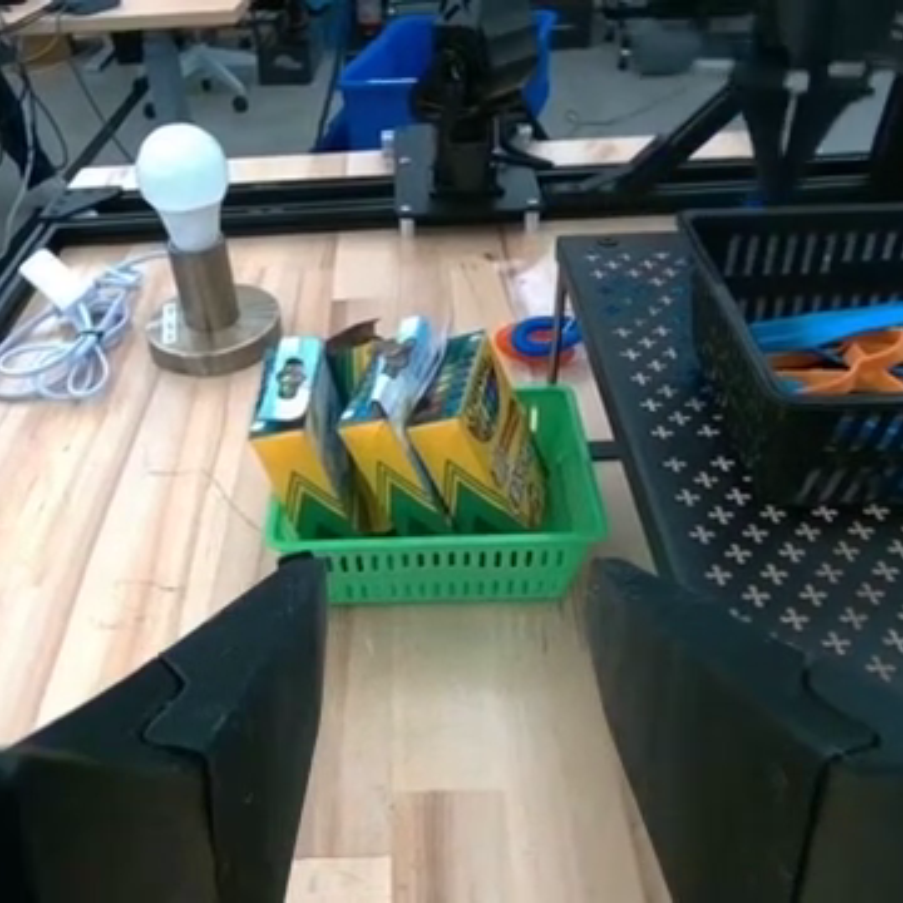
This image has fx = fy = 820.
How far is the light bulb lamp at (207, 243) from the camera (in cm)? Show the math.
Actual span ≈ 15.5 cm
Opposite edges: (200, 130), (216, 372)
Apparent span = √((216 − 200)² + (372 − 130)²) = 243 px
Distance from the camera = focal length × actual span / apparent span = 820 × 15.5 / 243 = 52.3 cm
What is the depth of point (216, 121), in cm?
301.9
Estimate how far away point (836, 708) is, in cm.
6.5
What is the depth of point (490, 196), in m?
0.693
